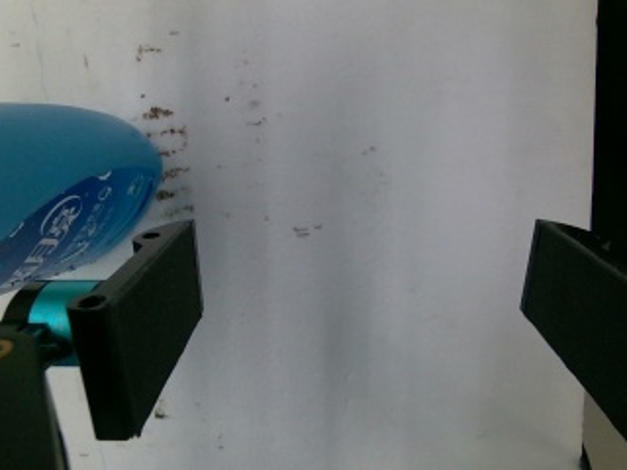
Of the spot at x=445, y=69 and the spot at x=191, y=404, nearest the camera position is the spot at x=445, y=69.
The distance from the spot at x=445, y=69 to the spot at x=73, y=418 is 303 millimeters.
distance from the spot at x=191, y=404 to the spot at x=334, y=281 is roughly 118 millimeters
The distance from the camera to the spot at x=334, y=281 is 246 millimeters.
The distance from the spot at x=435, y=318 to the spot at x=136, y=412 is 200 millimeters.
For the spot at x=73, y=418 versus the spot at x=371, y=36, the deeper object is the spot at x=73, y=418.
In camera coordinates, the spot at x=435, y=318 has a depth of 246 millimeters.
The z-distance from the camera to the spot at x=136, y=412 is 74 millimeters.
